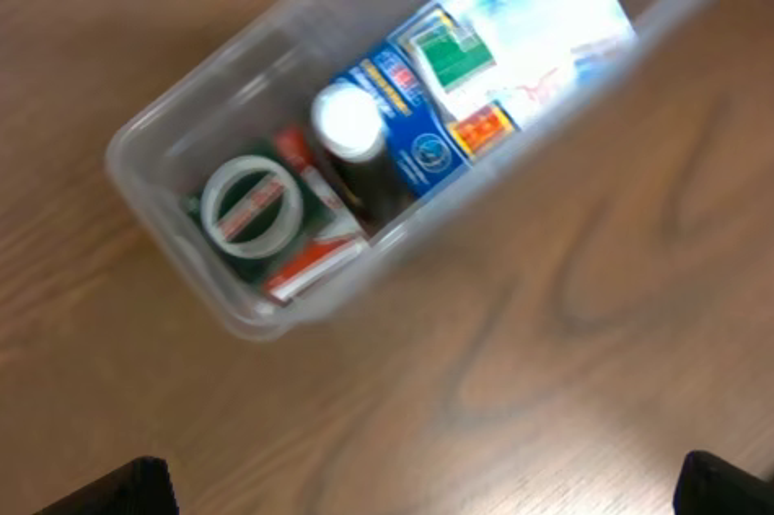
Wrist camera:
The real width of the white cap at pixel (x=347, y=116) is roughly 30 millimeters.
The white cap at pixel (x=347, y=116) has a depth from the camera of 242 millimeters.
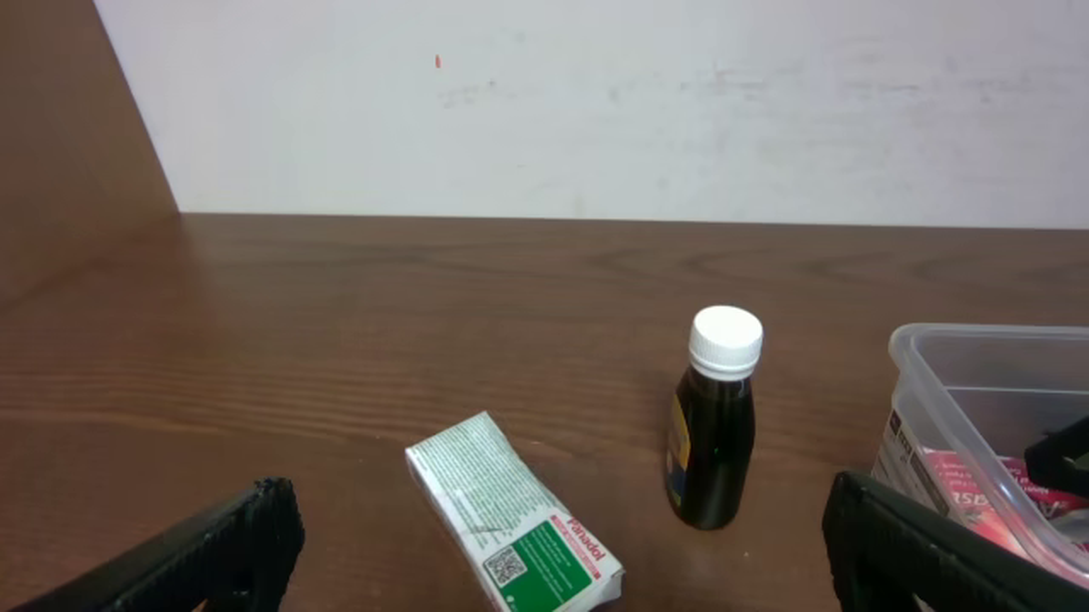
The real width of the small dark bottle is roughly 38 millimeters.
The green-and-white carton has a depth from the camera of 228 millimeters.
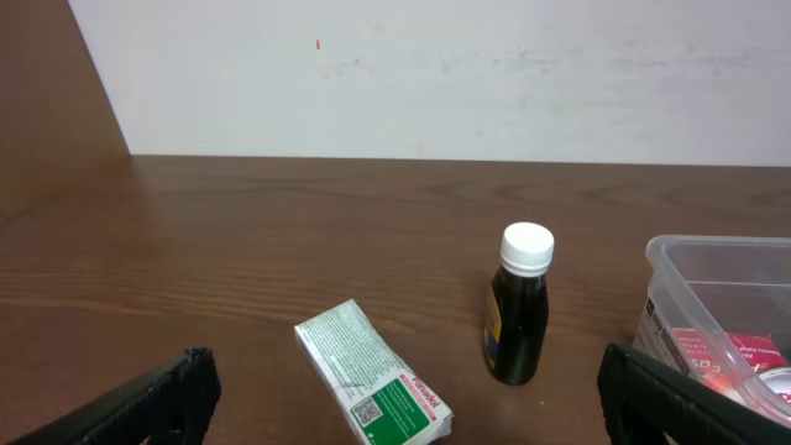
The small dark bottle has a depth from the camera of 242 millimeters.
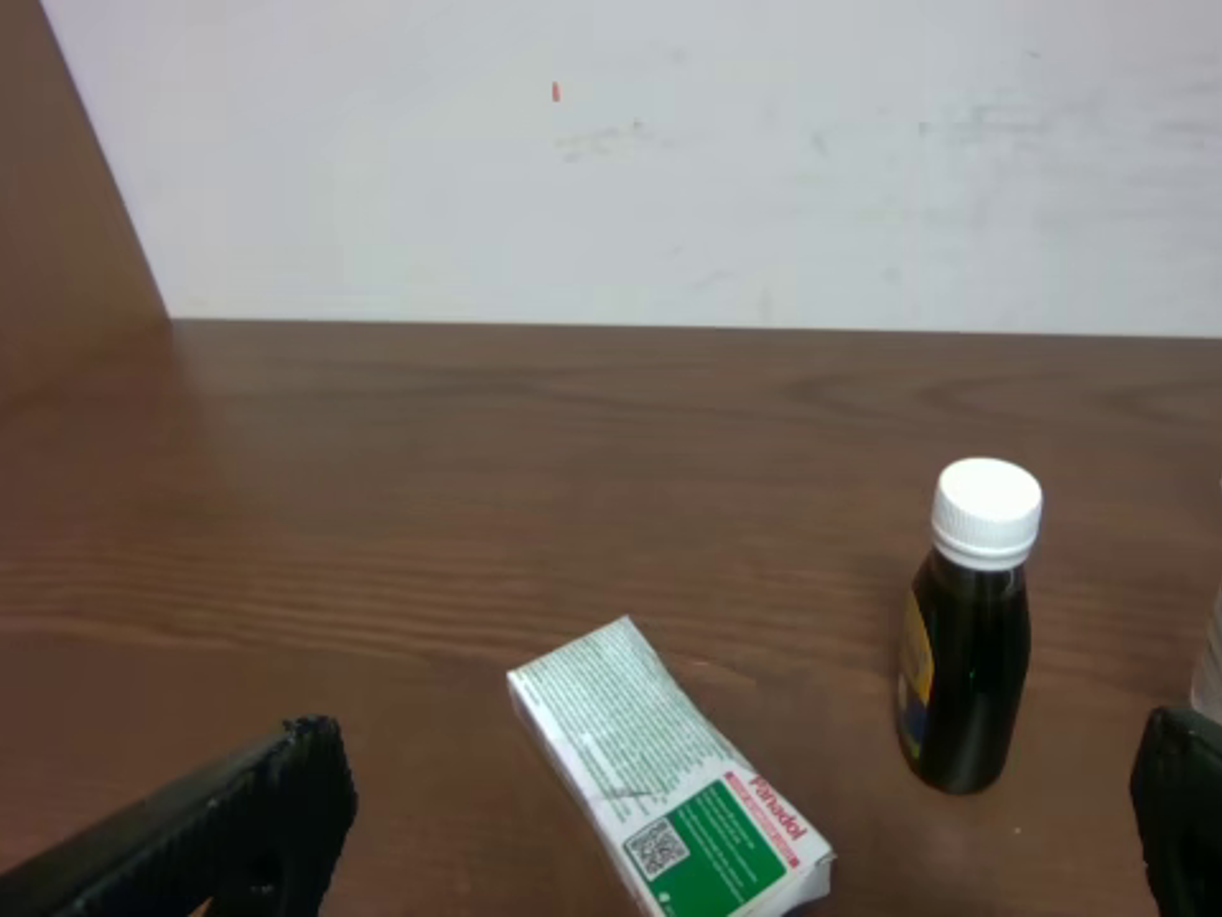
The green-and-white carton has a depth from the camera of 228 millimeters.
